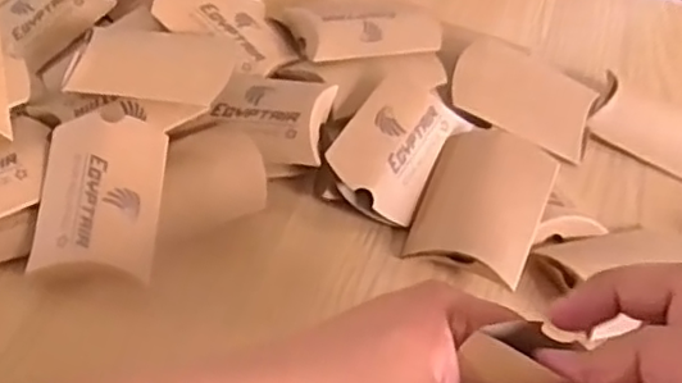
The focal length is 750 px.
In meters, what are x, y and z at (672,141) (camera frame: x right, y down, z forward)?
(0.193, -0.028, 0.486)

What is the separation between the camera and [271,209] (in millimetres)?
391

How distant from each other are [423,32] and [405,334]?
256 millimetres

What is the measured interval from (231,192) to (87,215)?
0.233 ft

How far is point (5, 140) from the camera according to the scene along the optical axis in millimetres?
358

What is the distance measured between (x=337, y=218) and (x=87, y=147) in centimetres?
13.5

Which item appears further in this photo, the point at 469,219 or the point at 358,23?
the point at 358,23

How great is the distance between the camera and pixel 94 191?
340 millimetres

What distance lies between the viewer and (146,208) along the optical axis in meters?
0.345

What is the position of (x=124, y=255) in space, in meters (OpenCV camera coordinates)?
(-0.100, 0.029, 0.333)

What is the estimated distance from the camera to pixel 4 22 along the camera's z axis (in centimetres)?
43.5

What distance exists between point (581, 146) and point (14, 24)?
344 millimetres

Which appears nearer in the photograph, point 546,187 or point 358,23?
point 546,187

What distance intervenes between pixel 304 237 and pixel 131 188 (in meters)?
0.093

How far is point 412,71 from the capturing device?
447 millimetres

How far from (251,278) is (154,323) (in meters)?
0.055

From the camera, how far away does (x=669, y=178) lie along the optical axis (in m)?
0.472

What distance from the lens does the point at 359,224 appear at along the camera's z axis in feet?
1.316

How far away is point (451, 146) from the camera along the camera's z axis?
42.2 cm

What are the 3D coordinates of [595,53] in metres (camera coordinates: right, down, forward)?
(0.165, -0.090, 0.542)
